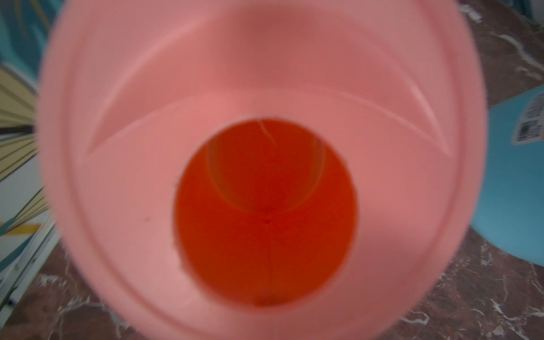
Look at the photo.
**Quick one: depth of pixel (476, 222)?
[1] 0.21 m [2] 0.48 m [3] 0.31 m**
[1] 0.21 m

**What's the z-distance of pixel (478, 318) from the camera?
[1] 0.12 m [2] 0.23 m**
[2] 0.23 m

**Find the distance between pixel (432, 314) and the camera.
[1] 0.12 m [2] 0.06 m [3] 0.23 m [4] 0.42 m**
[3] 0.23 m

